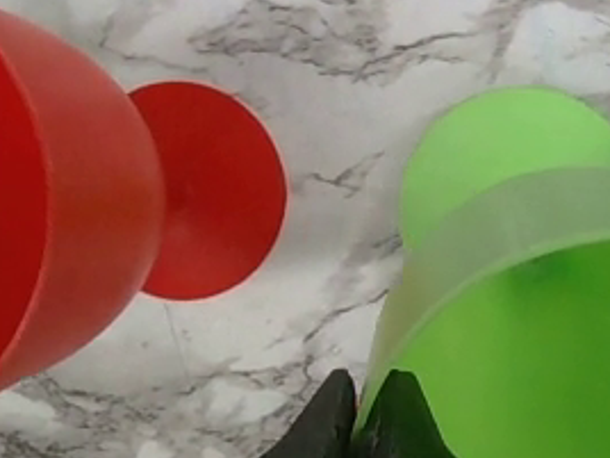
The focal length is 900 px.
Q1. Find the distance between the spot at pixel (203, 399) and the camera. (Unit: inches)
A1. 12.6 in.

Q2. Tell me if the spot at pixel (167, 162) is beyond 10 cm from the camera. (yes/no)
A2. Yes.

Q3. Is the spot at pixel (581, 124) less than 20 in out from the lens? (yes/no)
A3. Yes.

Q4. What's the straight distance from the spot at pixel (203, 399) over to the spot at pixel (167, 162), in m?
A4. 0.083 m.

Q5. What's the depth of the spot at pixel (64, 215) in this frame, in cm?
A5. 14.9 cm.

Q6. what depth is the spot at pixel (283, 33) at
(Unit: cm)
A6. 30.3 cm.

